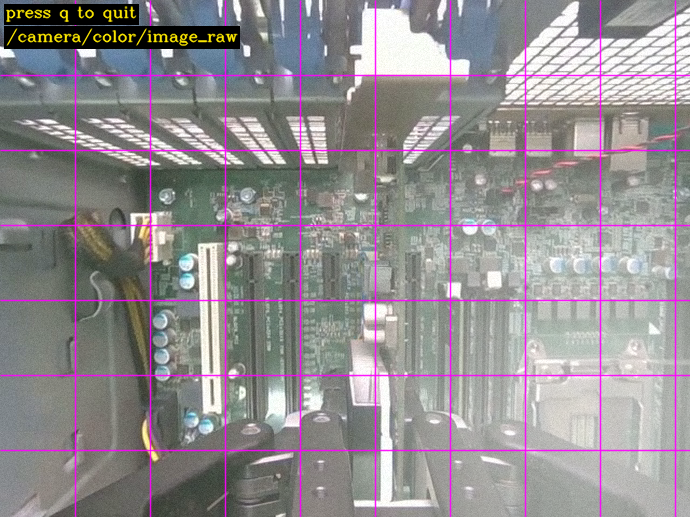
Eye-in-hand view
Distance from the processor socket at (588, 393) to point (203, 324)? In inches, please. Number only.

8.1

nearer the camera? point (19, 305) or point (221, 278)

point (19, 305)

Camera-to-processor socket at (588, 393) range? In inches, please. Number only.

8.9

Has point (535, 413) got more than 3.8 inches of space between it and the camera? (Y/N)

Y.

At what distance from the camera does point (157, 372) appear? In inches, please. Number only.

8.5

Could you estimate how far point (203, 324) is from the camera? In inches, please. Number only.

8.3

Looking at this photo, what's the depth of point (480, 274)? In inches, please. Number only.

8.4

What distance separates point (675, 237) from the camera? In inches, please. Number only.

8.9

